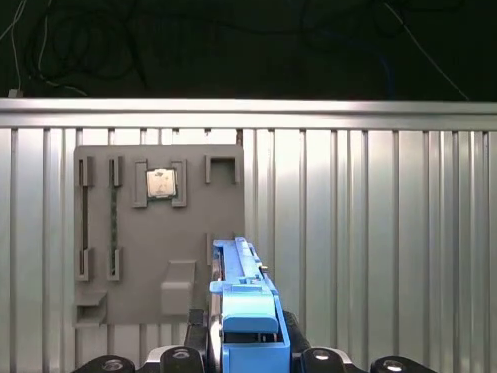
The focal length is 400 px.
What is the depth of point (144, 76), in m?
1.32
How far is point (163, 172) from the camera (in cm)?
46.9
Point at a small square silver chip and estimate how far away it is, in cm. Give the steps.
Location: (162, 179)
Edge pixels: (147, 184), (175, 184)
Apparent size = 175 - 147 = 28 px
True size ~ 3.3 cm
Depth = focal length * true size / apparent size = 400 * 3.3 / 28 = 47.1 cm
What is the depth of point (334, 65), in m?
1.34
